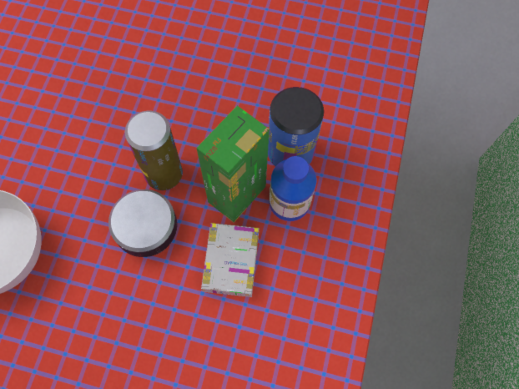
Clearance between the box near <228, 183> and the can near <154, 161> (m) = 0.05
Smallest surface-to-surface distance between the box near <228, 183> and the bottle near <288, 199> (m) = 0.01
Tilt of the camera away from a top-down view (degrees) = 21
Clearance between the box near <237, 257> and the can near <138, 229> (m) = 0.05
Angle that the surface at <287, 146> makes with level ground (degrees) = 90
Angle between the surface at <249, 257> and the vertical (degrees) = 90
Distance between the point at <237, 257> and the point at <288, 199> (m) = 0.10
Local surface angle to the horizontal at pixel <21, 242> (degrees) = 0
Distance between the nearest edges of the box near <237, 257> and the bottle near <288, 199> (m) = 0.03
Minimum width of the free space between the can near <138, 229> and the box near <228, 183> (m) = 0.05
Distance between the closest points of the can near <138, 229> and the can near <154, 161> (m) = 0.01
